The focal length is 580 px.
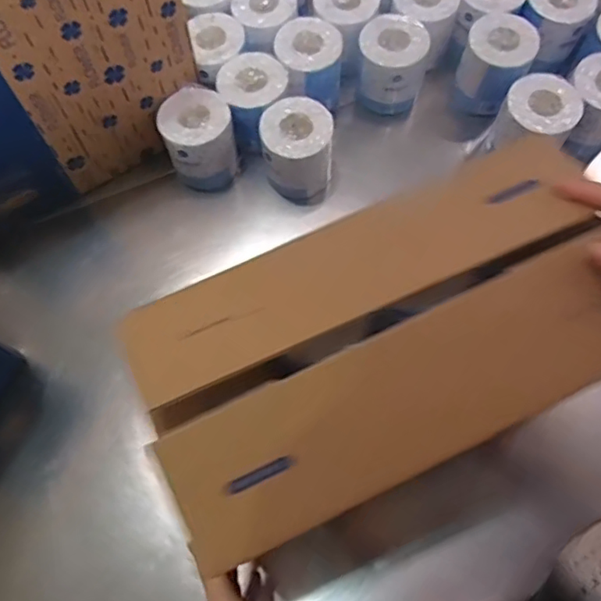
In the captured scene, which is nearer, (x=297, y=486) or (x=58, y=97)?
(x=297, y=486)

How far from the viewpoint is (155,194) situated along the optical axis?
2.955ft

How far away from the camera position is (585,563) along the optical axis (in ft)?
0.948

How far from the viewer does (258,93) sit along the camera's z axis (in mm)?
823

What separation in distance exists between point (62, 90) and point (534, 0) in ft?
2.312

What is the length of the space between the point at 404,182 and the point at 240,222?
26.9 centimetres

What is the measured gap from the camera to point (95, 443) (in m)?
0.761

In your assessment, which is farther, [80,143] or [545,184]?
[80,143]

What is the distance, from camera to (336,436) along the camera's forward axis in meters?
0.424

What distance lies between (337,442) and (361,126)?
2.097 feet

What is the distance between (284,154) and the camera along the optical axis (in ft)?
2.547

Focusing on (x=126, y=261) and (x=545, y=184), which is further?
(x=126, y=261)

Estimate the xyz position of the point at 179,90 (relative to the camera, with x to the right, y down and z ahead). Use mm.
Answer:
(-172, -296, 815)

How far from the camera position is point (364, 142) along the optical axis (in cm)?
92.6

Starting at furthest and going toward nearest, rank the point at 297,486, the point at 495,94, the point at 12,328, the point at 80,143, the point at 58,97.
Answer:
the point at 12,328
the point at 495,94
the point at 80,143
the point at 58,97
the point at 297,486

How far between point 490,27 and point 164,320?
710 millimetres

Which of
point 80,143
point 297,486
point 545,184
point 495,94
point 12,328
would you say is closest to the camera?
point 297,486

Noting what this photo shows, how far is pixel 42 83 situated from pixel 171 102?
0.180 metres

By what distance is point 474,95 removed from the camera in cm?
91.6

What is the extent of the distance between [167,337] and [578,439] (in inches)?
45.04

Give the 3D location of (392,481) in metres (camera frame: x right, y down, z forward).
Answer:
(0.066, 0.129, 0.422)

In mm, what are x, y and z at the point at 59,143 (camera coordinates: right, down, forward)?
(-322, -210, 769)

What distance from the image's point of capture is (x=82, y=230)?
0.901 meters
